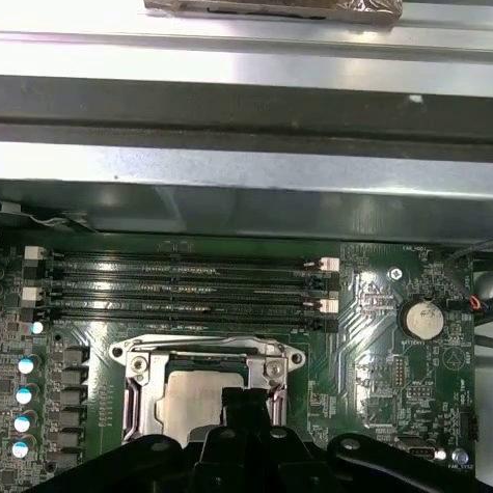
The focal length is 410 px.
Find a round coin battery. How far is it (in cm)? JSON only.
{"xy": [421, 320], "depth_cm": 21.3}
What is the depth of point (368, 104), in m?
0.073
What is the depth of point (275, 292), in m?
0.217
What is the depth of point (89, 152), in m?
0.073
